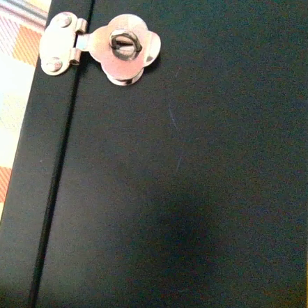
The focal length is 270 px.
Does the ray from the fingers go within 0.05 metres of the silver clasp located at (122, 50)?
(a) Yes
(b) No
b
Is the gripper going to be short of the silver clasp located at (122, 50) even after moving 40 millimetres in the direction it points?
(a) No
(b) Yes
a
